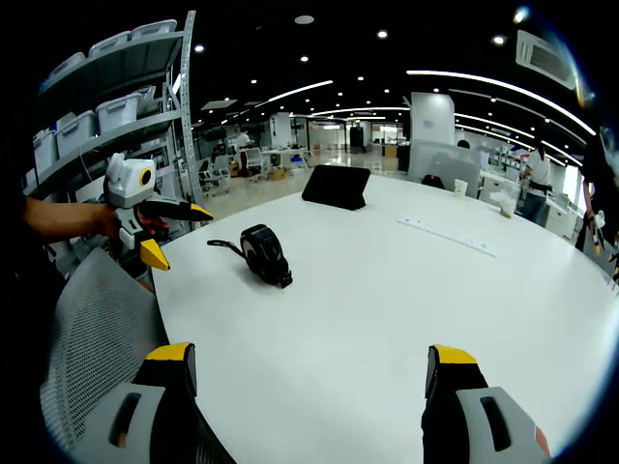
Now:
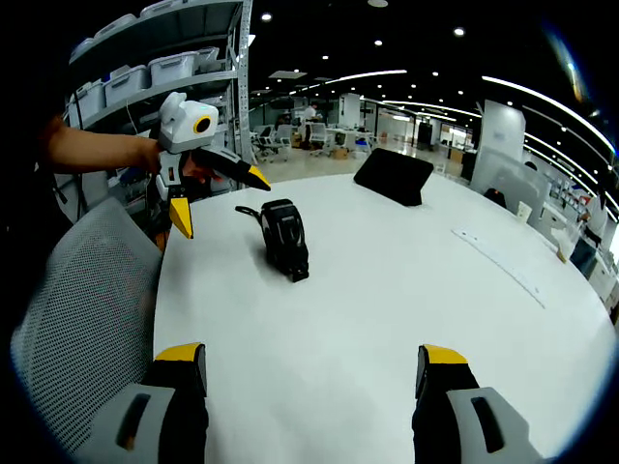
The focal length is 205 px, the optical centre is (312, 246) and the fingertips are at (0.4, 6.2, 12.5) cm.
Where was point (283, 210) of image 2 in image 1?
[262, 232]
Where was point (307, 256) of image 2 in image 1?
[287, 266]
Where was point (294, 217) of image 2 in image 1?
[271, 236]
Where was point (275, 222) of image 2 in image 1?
[258, 244]
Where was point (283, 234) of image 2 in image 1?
[267, 252]
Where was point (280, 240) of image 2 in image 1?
[266, 257]
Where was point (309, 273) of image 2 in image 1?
[292, 278]
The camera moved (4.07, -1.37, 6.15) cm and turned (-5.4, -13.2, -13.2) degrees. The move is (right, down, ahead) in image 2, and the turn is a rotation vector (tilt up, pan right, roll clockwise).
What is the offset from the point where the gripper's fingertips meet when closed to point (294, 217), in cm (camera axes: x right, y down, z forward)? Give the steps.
Same point in image 1: (271, 236)
Lens distortion: small
With the camera's turn undone = (271, 236) rotated by (5.4, 13.2, 13.2) degrees = (324, 213)
Disparity in x = 324 - 294 = 30 px
Pixels from centre = 324 - 312 = 12 px
Depth = (focal length * move right - pixels from centre * move ahead) / disparity = (205 * 4.07 - 12 * 6.15) / 30 = (834.35 - 73.8) / 30 = 760.55 / 30 = 25.4 cm
Right of the camera = (x - centre x) * depth / focal length = (294 - 312) * 25.4 / 205 = -2.2 cm
Down from the camera = (y - centre y) * depth / focal length = (217 - 246) * 25.4 / 205 = -3.6 cm
Offset = (right, down, depth) - fingertips = (-2.2, -3.6, 25.4) - (0.4, 6.2, 12.5) = (-2.6, -9.8, 12.9) cm
Is that point where the fingertips would close? no
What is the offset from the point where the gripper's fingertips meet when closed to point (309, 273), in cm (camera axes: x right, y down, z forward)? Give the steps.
Same point in image 1: (292, 278)
Lens distortion: small
With the camera's turn undone = (292, 278) rotated by (5.4, 13.2, 13.2) degrees = (334, 259)
Disparity in x = 334 - 309 = 25 px
Pixels from centre = 334 - 312 = 22 px
Depth = (focal length * move right - pixels from centre * move ahead) / disparity = (205 * 4.07 - 22 * 6.15) / 25 = (834.35 - 135.3) / 25 = 699.05 / 25 = 28.0 cm
Right of the camera = (x - centre x) * depth / focal length = (309 - 312) * 28.0 / 205 = -0.4 cm
Down from the camera = (y - centre y) * depth / focal length = (273 - 246) * 28.0 / 205 = 3.7 cm
Offset = (right, down, depth) - fingertips = (-0.4, 3.7, 28.0) - (0.4, 6.2, 12.5) = (-0.8, -2.5, 15.5) cm
Is that point where the fingertips would close? no
